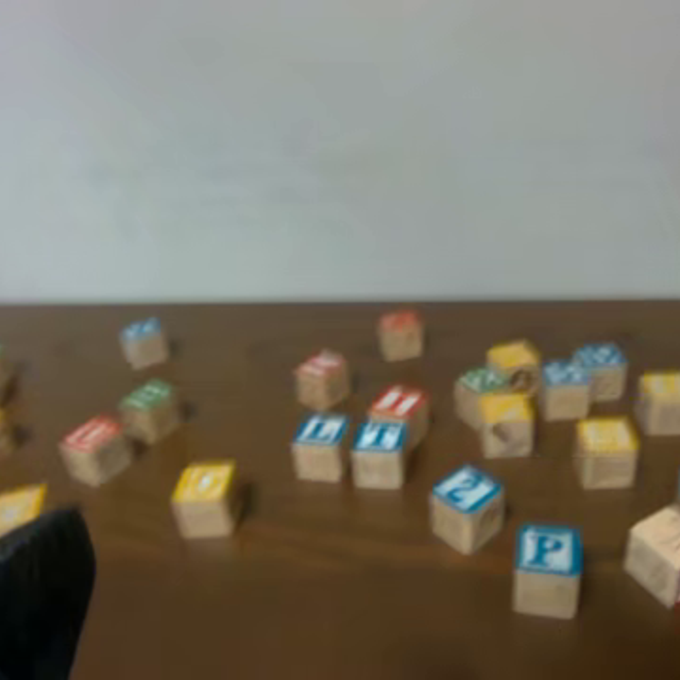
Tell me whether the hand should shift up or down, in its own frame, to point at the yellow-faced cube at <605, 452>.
Down
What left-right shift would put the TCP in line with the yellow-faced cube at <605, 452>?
Right by 12.1 cm
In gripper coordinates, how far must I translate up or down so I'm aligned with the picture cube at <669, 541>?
Down by 14.1 cm
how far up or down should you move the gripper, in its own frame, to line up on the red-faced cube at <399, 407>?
Down by 14.5 cm
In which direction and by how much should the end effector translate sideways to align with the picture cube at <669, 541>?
Right by 13.1 cm
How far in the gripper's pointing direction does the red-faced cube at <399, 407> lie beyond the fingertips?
28.8 cm
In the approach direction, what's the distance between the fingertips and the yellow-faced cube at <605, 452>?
22.9 cm
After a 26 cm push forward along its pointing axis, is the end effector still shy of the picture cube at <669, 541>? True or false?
False
